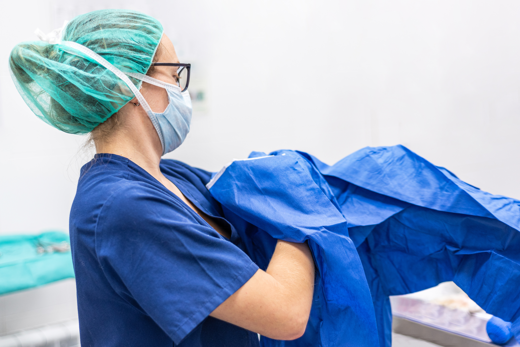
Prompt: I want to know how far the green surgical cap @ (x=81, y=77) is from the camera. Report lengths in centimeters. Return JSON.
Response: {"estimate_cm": 75.2}

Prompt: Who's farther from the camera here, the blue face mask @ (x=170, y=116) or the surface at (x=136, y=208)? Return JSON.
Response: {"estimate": "blue face mask @ (x=170, y=116)"}

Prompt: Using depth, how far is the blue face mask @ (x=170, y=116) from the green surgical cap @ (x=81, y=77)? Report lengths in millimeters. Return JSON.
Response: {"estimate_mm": 146}

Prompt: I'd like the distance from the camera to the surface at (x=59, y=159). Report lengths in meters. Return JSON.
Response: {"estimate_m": 1.111}

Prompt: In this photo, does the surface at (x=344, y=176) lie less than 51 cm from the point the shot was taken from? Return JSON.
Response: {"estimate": false}

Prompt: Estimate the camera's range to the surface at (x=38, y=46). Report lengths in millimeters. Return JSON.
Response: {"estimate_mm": 761}

